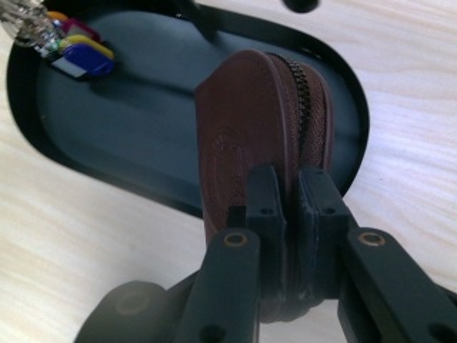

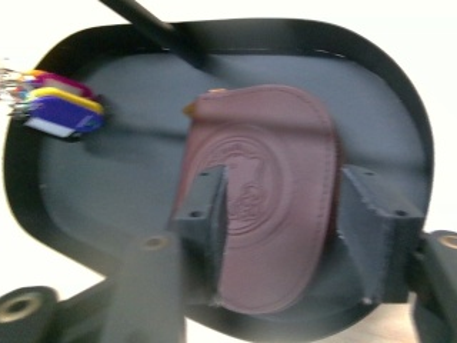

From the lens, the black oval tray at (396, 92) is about 14 cm away.
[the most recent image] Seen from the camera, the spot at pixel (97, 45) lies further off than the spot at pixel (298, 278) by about 13 cm.
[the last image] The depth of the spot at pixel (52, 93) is 21 cm.
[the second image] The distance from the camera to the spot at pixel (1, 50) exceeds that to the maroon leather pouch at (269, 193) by 22 cm.
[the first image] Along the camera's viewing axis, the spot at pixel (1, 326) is 30 cm out.
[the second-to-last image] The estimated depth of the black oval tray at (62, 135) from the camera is 29 cm.
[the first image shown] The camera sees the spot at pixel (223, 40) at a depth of 26 cm.
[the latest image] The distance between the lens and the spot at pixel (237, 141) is 15 cm.
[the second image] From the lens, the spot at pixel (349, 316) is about 14 cm away.
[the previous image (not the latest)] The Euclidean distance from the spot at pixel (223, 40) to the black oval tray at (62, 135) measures 17 cm.
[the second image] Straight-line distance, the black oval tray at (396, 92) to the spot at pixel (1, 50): 40 cm.
